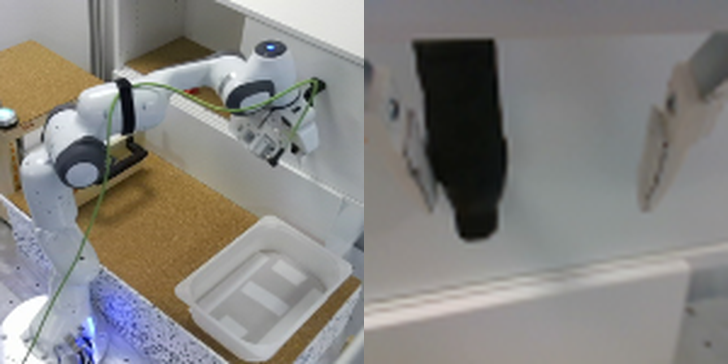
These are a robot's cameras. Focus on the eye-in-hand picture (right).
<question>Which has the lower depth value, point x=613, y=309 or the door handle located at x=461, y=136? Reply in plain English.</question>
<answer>Point x=613, y=309 and the door handle located at x=461, y=136 differ in depth, and the closer of them is the door handle located at x=461, y=136.</answer>
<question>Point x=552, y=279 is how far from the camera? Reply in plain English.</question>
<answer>Measured from the camera, point x=552, y=279 is 33.8 cm away.</answer>
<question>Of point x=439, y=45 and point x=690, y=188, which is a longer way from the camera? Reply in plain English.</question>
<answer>For point x=439, y=45 versus point x=690, y=188, the deeper object is point x=690, y=188.</answer>
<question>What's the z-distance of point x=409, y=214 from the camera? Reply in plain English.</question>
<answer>In camera coordinates, point x=409, y=214 has a depth of 28.2 cm.</answer>
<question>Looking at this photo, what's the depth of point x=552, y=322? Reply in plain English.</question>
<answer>The image puts point x=552, y=322 at a depth of 34.5 cm.</answer>
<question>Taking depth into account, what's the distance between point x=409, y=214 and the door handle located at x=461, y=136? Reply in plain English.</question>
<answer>The segment joining point x=409, y=214 and the door handle located at x=461, y=136 has a length of 12.3 cm.</answer>
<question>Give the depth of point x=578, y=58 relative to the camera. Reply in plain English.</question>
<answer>Relative to the camera, point x=578, y=58 sits at a depth of 25.5 cm.</answer>
